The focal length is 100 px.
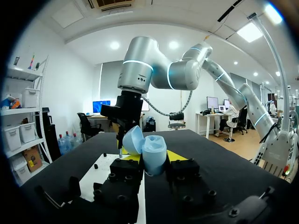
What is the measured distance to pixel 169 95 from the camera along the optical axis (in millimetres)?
2863

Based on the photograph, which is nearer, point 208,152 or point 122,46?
point 208,152

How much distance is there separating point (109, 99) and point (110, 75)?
0.784m

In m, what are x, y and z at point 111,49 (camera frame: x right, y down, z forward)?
(-1.118, -1.680, 1.995)

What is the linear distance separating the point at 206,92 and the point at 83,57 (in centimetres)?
389.3

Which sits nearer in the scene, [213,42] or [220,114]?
[213,42]

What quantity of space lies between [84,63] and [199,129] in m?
3.938

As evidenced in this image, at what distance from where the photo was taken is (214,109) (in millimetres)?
2433

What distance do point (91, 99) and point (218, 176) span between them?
3397mm

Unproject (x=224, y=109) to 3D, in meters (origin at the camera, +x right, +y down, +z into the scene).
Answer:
(2.130, -0.134, 2.433)

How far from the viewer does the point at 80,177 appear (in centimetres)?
16.4

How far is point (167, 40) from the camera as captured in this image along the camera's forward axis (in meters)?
1.786

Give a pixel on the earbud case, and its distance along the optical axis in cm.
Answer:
(154, 155), 8.9 cm

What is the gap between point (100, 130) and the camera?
2.031 m

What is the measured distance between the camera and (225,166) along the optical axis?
20.3 cm

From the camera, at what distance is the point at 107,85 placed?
279.4 centimetres

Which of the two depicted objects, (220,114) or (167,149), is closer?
(167,149)

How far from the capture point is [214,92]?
2.779 meters
